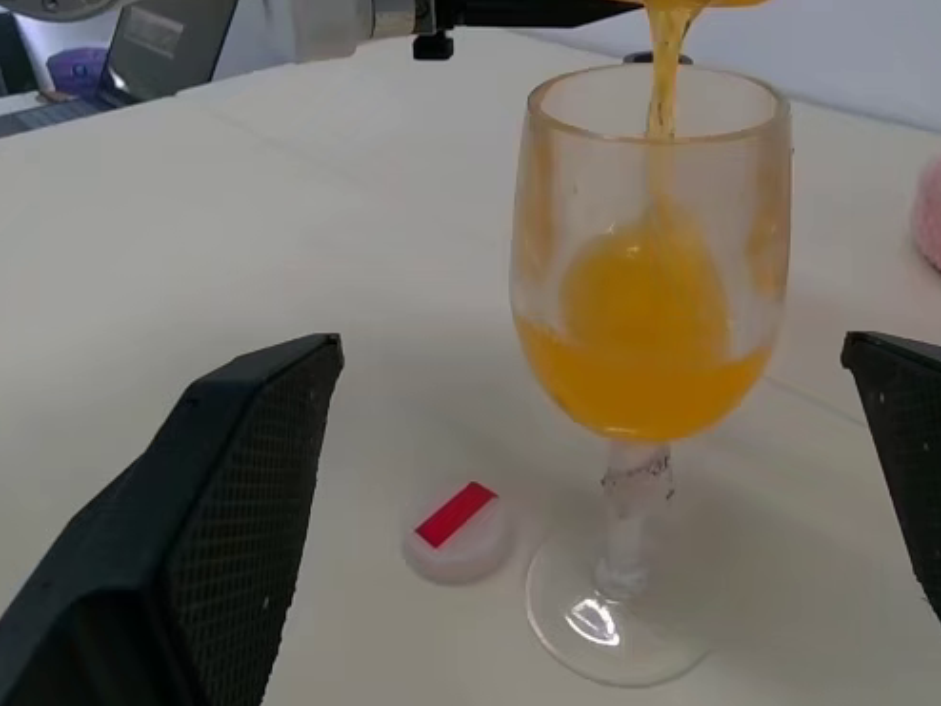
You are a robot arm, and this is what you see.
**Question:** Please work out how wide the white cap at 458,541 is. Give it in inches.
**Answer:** 1.4 in.

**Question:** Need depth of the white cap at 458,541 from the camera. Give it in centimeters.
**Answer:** 25.4 cm.

